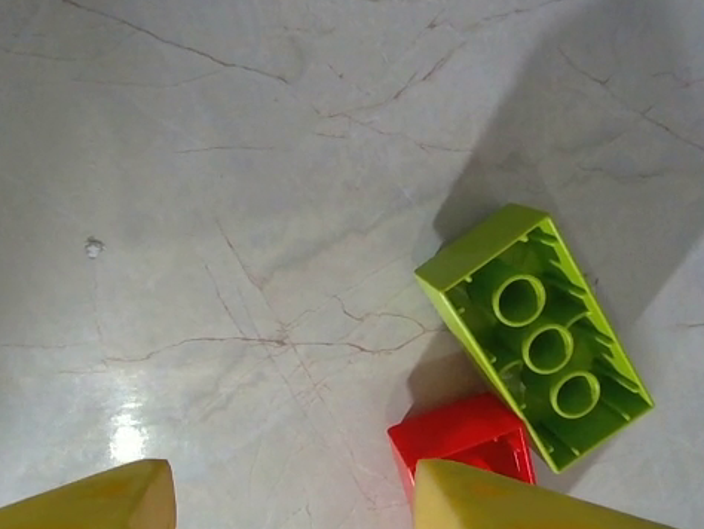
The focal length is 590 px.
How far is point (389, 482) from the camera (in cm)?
17.3
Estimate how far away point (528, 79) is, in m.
0.149
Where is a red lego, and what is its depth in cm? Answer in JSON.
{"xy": [473, 431], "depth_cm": 15.0}
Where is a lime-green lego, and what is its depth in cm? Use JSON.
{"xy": [507, 287], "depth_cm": 14.7}
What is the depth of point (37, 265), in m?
0.144
